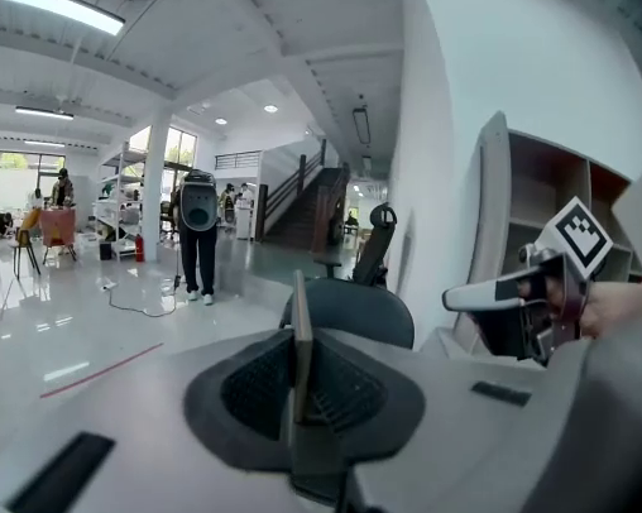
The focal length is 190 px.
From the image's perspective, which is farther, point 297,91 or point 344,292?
point 297,91

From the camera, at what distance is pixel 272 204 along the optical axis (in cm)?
392.0

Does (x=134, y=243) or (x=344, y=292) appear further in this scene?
(x=134, y=243)

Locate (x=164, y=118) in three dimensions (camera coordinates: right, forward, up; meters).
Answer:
(-2.362, 1.905, 2.114)

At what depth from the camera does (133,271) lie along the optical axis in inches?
70.77

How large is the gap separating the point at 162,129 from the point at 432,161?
346.9 centimetres

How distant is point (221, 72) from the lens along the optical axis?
150.1 cm

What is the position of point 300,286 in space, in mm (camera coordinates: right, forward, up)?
(-14, 131, -21)

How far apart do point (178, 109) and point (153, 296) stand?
2641mm

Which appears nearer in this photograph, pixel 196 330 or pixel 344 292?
pixel 344 292

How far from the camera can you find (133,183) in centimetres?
204.3

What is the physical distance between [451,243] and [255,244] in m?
3.38

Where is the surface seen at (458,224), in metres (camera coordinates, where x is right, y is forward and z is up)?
(0.381, 0.473, 0.082)

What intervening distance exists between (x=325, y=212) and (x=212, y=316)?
2.44m

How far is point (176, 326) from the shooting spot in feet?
3.96

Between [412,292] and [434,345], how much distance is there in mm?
354

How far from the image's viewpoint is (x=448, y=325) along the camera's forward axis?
1.696 feet

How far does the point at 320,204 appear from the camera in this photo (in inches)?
128.11

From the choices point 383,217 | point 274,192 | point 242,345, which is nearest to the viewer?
point 242,345

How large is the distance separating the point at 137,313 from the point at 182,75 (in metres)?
2.91

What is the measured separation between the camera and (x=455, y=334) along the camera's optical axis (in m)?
0.49

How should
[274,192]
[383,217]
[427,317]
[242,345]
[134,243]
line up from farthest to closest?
1. [274,192]
2. [134,243]
3. [383,217]
4. [427,317]
5. [242,345]

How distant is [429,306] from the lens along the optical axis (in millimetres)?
603
